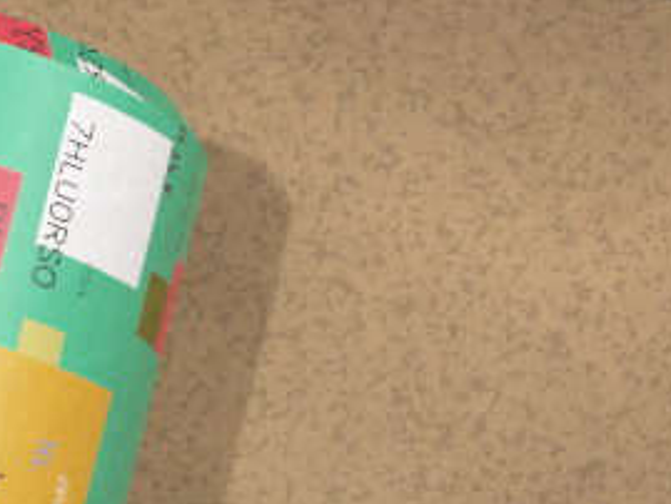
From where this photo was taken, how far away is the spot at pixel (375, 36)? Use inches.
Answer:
approximately 19.6 in
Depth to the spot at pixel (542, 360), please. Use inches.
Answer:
approximately 19.0 in
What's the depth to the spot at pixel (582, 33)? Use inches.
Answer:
approximately 19.6 in
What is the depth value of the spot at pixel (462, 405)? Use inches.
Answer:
approximately 19.0 in
